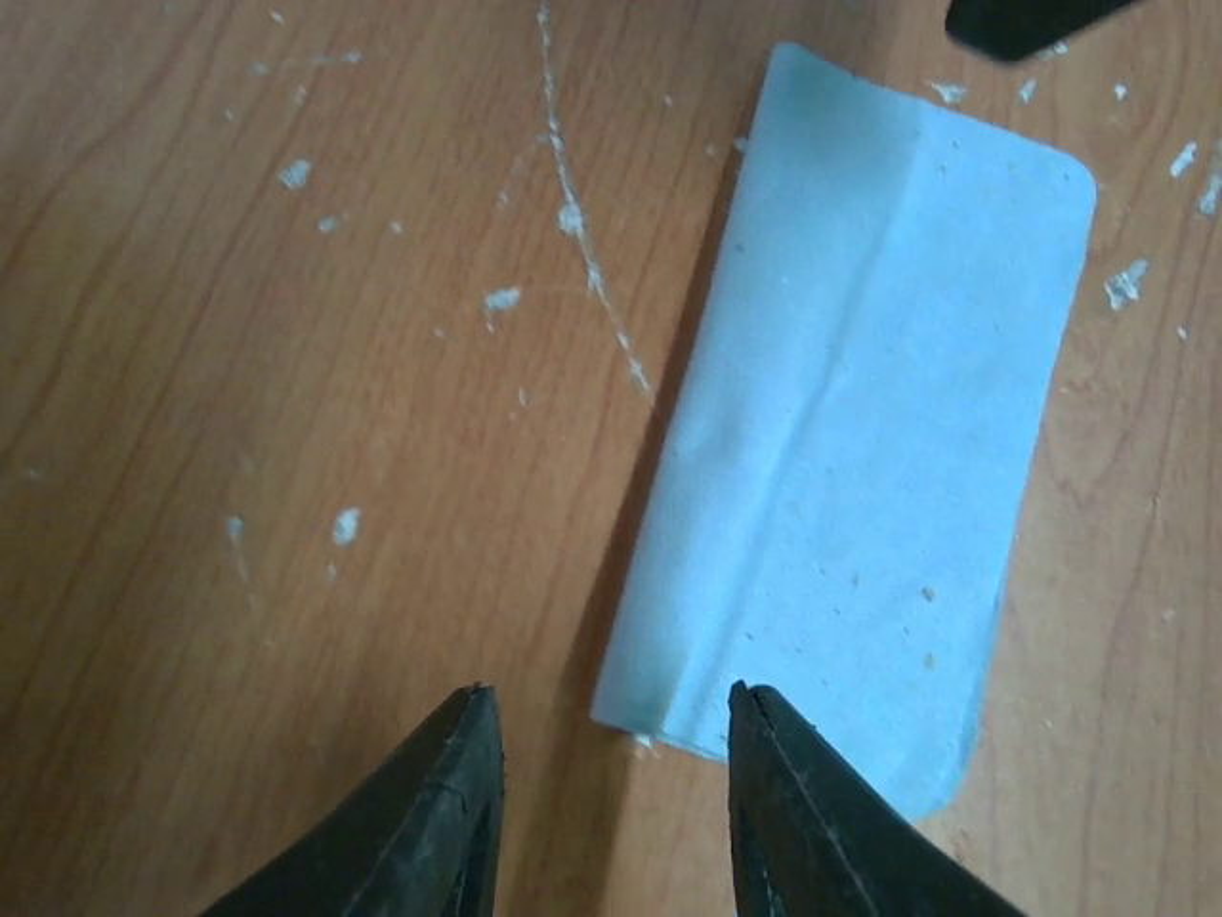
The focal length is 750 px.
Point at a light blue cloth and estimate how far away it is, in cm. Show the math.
Position in the image: (821, 554)
Opposite edges: (684, 385), (1025, 480)
Size in pixels = √((1025 − 684)² + (480 − 385)²) = 354 px
Actual size ≈ 6.4 cm
Depth = focal length × actual size / size in pixels = 750 × 6.4 / 354 = 13.6 cm
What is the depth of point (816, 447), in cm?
13.3
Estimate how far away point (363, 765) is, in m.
0.12
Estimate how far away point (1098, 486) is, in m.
0.14
